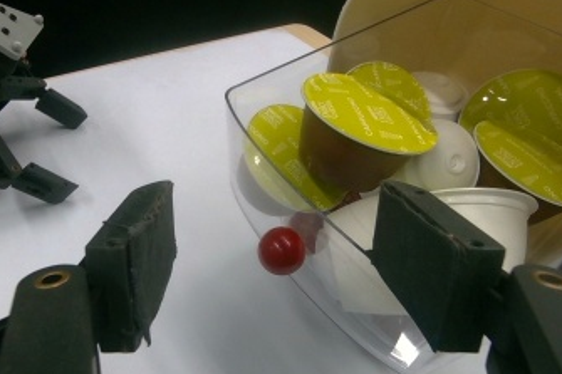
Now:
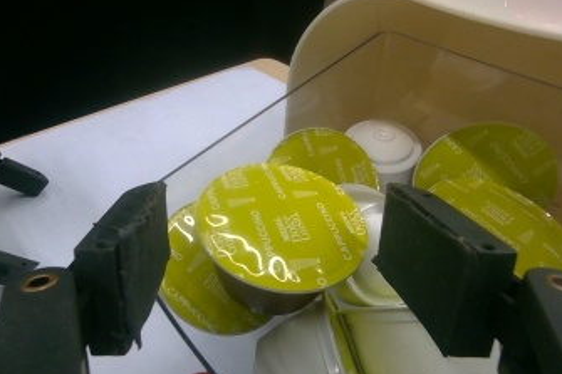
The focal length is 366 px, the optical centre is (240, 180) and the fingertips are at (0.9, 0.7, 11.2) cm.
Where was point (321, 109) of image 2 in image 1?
[380, 56]
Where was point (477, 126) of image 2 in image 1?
[528, 72]
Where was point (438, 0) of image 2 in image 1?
out of view
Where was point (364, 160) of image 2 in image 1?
[421, 97]
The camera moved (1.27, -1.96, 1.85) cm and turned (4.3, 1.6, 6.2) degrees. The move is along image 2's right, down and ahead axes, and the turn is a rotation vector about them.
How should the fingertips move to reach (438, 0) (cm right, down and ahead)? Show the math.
In image 1: out of view, so can't triangulate
Depth ≈ 10.5 cm
Right of the camera = (x - centre x) × depth / focal length = (438 - 240) × 10.5 / 366 = 5.7 cm
Down from the camera = (y - centre y) × depth / focal length = (0 - 180) × 10.5 / 366 = -5.2 cm
Offset = (right, down, depth) - fingertips = (5.7, -5.2, 10.5) - (0.9, 0.7, 11.2) = (4.8, -5.9, -0.7) cm
If I closed now, would that point be between the fingertips? no
